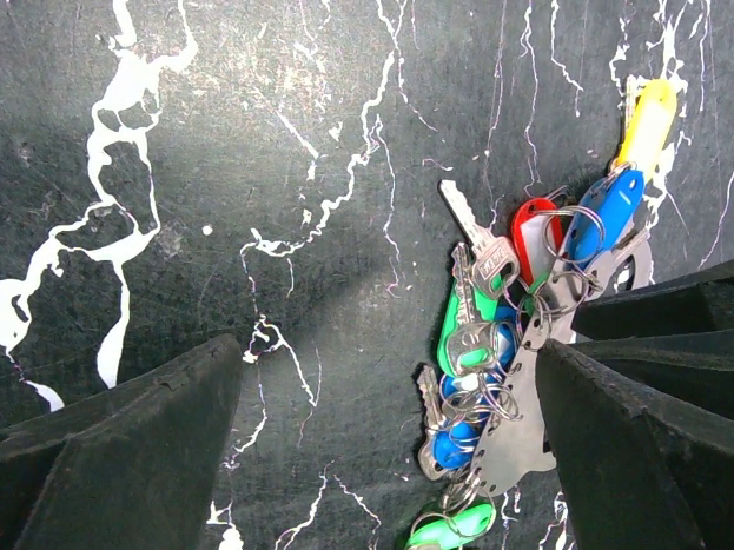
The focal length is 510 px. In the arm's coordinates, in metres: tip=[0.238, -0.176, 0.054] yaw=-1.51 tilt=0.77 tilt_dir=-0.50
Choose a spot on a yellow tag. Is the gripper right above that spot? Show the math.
Yellow tag: pixel (648, 128)
Going straight down, the gripper lands at: (337, 312)
Offset right in the image ≈ 0.145 m
Offset up in the image ≈ 0.067 m
Image right, in the arm's axes = (cos(yaw), sin(yaw)) = (cos(-1.51), sin(-1.51)) = (0.061, -0.998)
Image up, in the arm's axes = (-sin(yaw), cos(yaw)) = (0.998, 0.061)
Move = offset right × image right + offset up × image up = 0.145 × (0.061, -0.998) + 0.067 × (0.998, 0.061) = (0.076, -0.141) m
New position = tip + move = (0.238, -0.176) + (0.076, -0.141) = (0.314, -0.317) m
Distance to move = √(0.076² + (-0.141)²) = 0.160 m
Lined up (within 0.02 m)? 0.160 ≥ 0.02, so no
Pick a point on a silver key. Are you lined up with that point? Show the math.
Silver key: pixel (496, 256)
Going straight down, the gripper lands at: (337, 312)
Offset right in the image ≈ 0.067 m
Offset up in the image ≈ 0.016 m
Image right, in the arm's axes = (cos(yaw), sin(yaw)) = (cos(-1.51), sin(-1.51)) = (0.061, -0.998)
Image up, in the arm's axes = (-sin(yaw), cos(yaw)) = (0.998, 0.061)
Move = offset right × image right + offset up × image up = 0.067 × (0.061, -0.998) + 0.016 × (0.998, 0.061) = (0.020, -0.066) m
New position = tip + move = (0.238, -0.176) + (0.020, -0.066) = (0.258, -0.242) m
Distance to move = √(0.020² + (-0.066)²) = 0.069 m
Lined up (within 0.02 m)? 0.069 ≥ 0.02, so no
